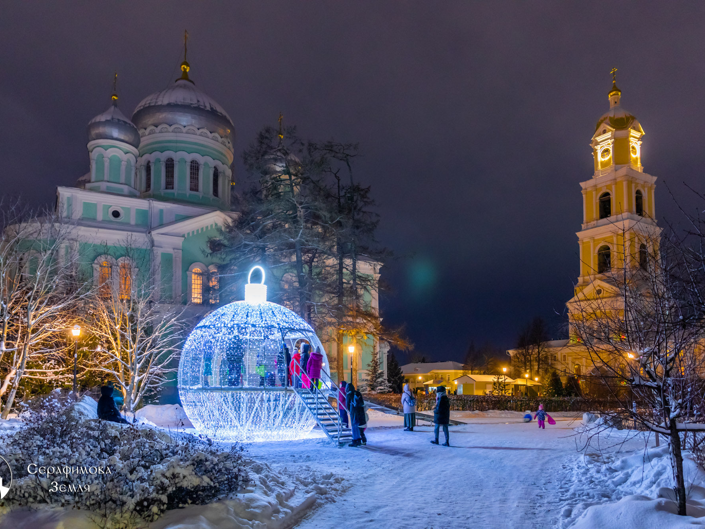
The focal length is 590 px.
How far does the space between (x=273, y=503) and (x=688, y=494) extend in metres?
4.98

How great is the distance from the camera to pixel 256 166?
2480 centimetres

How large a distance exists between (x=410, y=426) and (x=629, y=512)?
11782 millimetres

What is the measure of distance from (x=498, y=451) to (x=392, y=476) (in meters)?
4.33

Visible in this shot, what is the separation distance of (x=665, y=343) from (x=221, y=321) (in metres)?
9.90

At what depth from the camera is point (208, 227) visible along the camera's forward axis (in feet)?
113

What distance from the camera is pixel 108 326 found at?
21.0 metres

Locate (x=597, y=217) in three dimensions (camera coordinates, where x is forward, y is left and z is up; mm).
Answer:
(51565, -21195, 4059)

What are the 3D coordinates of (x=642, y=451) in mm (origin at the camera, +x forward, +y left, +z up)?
(10749, -5234, -3379)

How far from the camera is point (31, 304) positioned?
16630 millimetres

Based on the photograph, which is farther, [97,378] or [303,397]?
[97,378]

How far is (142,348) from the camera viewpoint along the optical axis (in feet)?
74.1

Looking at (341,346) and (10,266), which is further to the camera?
(341,346)

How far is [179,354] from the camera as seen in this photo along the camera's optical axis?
2778cm

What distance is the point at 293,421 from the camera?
44.7 feet

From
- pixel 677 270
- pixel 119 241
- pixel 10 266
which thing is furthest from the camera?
pixel 119 241

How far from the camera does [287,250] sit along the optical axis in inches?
968

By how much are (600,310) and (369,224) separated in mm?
19403

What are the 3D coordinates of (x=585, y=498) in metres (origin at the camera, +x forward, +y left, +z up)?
(8.17, -3.20, -3.21)

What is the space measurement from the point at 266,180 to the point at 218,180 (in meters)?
15.0

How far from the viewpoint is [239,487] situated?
7301 mm

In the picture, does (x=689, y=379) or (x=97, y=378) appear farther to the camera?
(x=97, y=378)

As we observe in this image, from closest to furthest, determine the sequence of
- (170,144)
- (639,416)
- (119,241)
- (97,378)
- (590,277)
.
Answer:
(639,416) < (97,378) < (119,241) < (170,144) < (590,277)
